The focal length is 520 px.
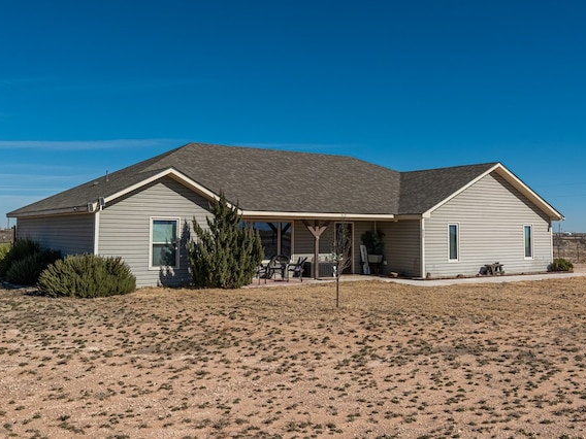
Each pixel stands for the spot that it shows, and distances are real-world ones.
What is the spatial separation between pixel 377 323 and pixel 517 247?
15.0 meters

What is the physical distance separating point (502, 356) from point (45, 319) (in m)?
9.17

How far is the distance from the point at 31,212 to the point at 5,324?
12.1 meters

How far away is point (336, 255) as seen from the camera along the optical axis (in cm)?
1450

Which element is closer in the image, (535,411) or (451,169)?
(535,411)

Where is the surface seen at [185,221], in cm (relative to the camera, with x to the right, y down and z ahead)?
(-358, 5, 1727)

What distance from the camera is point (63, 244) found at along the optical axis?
18714 mm

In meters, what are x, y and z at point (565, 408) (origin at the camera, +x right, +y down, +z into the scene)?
(3.18, 2.21, 6.14)

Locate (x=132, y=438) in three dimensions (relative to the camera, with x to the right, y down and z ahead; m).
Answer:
(-1.61, 2.20, 5.21)

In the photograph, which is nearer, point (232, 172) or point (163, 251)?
point (163, 251)

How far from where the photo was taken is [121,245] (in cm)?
1604

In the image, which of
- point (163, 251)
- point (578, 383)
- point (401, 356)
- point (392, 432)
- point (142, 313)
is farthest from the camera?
point (163, 251)

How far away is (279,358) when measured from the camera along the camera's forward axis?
845 cm

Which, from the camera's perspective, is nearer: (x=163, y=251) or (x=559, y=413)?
(x=559, y=413)

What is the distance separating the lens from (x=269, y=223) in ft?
67.7

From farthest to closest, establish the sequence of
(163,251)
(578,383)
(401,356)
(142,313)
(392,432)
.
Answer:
(163,251), (142,313), (401,356), (578,383), (392,432)

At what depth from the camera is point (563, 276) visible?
2253 centimetres

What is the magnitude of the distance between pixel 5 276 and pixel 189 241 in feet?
27.4

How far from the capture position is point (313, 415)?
595 centimetres

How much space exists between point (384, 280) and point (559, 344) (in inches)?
409

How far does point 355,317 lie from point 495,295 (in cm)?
634

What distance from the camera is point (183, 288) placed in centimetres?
1668

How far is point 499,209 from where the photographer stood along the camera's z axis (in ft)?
75.7
